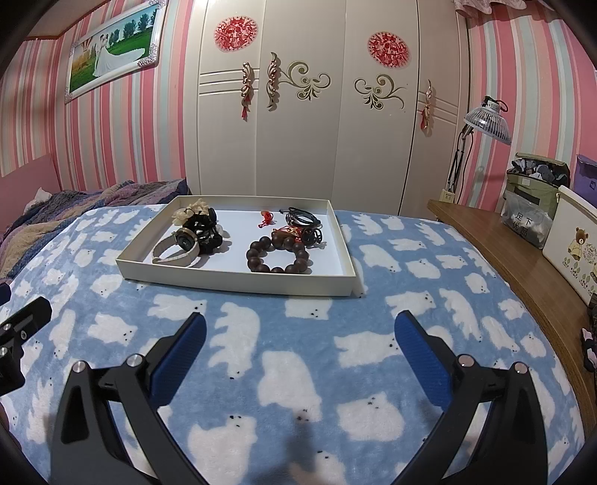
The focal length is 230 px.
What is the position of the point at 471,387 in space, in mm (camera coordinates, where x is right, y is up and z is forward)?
(52, -43, 44)

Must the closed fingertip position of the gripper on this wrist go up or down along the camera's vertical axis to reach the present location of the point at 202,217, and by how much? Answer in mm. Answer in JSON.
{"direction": "up", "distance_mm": 80}

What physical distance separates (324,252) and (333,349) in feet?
0.578

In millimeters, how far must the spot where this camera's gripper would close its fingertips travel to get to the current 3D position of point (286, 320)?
128

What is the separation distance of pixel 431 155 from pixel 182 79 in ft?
5.976

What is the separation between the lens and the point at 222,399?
0.158 metres

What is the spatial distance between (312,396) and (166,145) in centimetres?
199.0

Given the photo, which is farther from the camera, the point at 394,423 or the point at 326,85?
the point at 326,85

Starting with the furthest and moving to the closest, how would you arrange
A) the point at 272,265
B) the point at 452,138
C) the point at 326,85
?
1. the point at 452,138
2. the point at 326,85
3. the point at 272,265

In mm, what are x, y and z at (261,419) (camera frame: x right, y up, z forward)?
(-31, -144, 148)

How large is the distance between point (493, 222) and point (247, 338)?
0.866 metres

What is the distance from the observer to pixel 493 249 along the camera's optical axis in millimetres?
422

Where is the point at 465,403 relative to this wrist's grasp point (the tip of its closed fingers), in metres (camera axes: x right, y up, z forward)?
(0.046, -0.008, -0.090)

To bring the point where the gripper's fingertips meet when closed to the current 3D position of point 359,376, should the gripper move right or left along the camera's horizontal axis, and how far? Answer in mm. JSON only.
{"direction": "right", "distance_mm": 57}

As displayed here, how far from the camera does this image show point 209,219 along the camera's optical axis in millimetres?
350

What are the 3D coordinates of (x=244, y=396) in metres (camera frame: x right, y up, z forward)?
(-0.048, -0.133, 0.165)

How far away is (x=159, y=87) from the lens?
126.2 cm

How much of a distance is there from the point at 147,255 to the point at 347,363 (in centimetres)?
33.4

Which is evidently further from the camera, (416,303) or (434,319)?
(416,303)

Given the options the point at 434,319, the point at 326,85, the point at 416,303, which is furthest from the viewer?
the point at 326,85

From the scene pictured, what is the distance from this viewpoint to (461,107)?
0.919 metres

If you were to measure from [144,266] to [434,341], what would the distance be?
1.026 ft

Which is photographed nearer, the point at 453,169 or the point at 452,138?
the point at 453,169

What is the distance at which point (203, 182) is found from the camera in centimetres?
113.5

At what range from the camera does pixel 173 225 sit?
0.404 m

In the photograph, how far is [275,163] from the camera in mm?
1102

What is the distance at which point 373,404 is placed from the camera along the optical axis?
0.532ft
